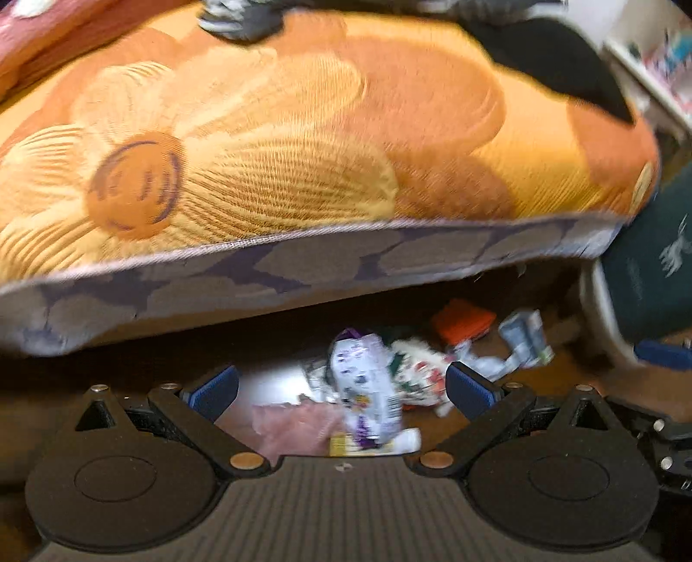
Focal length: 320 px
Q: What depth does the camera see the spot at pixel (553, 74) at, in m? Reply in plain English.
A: From where the picture was taken, the spot at pixel (553, 74) is about 0.21m away.
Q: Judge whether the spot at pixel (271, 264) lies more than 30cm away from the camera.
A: No.
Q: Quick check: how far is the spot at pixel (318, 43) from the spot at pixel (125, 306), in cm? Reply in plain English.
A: Measured in 3D, the distance from the spot at pixel (318, 43) to the spot at pixel (125, 306) is 24cm.
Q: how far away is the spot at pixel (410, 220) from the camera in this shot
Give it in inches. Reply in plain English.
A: In this image, the depth of the spot at pixel (410, 220) is roughly 7in.
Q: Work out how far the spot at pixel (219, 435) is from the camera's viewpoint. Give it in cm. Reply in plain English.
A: Measured from the camera, the spot at pixel (219, 435) is 7cm away.
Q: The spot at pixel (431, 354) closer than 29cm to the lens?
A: No.
